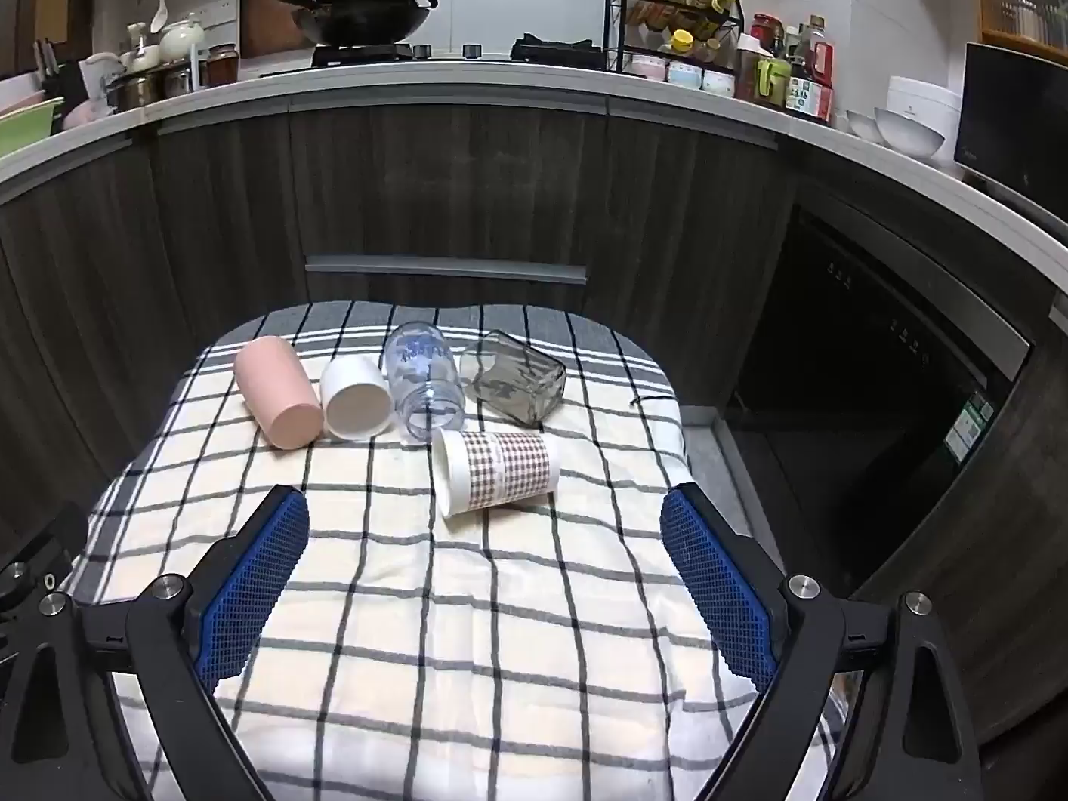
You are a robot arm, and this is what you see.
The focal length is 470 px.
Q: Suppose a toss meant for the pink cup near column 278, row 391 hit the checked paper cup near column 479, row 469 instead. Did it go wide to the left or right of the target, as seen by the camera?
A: right
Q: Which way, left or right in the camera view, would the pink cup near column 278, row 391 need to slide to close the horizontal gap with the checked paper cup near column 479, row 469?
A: right
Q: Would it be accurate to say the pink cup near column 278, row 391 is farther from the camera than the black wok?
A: no
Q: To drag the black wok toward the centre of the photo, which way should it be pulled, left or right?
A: right
